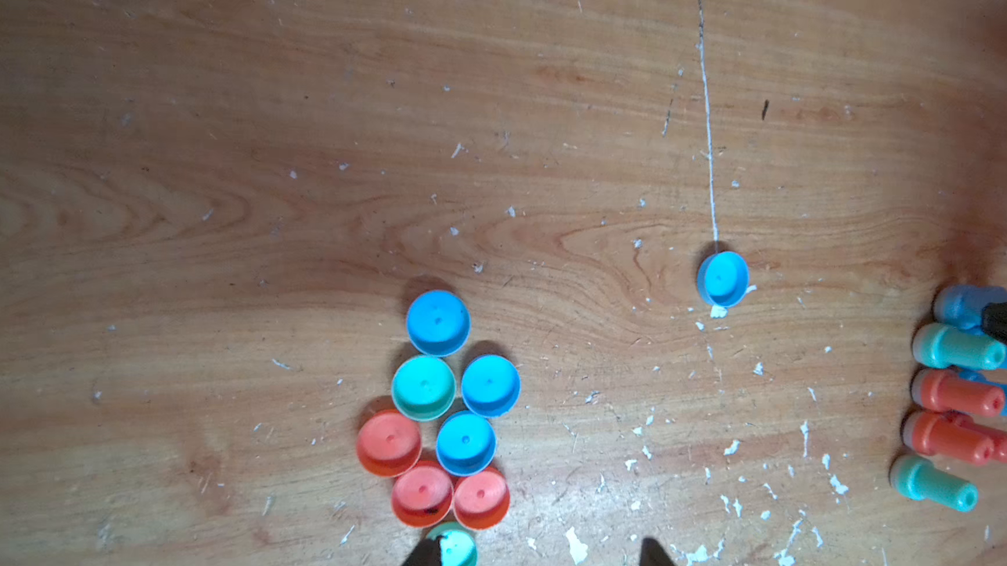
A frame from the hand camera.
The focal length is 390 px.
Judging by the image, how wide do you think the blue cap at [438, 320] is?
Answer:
about 2.7 centimetres
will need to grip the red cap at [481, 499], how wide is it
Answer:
about 2.7 centimetres
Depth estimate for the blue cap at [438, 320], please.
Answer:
about 17.0 centimetres
